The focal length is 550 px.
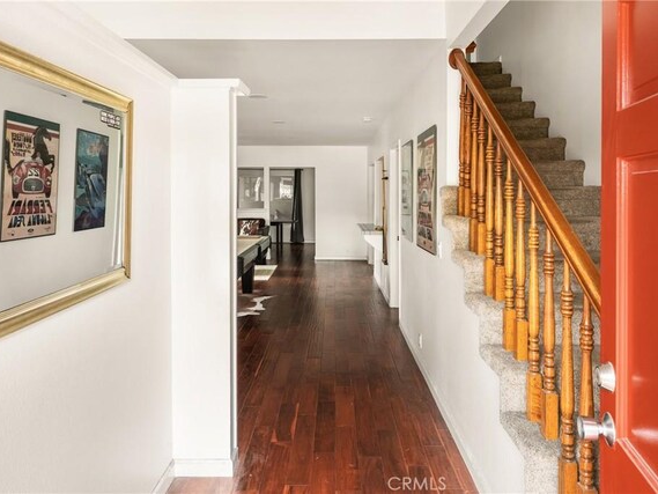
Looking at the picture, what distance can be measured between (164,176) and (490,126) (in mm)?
1508

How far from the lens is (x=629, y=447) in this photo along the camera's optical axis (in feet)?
3.35

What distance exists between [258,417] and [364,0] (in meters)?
2.75

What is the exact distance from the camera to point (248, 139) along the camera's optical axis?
10.0 metres

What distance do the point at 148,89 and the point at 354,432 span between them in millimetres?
2193

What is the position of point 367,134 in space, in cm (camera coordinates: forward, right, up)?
(916, 64, 187)

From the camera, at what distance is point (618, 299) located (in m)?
1.06

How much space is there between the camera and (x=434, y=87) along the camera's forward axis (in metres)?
3.86

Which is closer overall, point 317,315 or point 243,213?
point 317,315

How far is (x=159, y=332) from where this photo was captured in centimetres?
251

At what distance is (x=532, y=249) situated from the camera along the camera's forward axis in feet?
6.70

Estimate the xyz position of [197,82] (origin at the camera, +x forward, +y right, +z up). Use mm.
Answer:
(2588, -619, 772)

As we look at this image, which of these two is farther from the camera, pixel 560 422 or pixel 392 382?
pixel 392 382

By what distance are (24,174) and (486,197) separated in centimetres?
199

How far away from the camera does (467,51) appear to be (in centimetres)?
382

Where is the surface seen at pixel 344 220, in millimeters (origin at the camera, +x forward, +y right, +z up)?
(11755, 324, 570)

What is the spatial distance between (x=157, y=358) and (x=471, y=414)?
63.0 inches

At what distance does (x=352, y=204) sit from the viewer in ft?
38.5

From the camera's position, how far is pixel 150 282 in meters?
2.40

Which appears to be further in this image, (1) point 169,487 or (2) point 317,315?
(2) point 317,315

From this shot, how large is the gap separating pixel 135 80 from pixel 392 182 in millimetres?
4716

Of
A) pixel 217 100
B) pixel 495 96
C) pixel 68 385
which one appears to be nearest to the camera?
pixel 68 385

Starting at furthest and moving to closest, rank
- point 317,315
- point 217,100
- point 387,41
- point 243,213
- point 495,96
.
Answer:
point 243,213
point 317,315
point 495,96
point 387,41
point 217,100
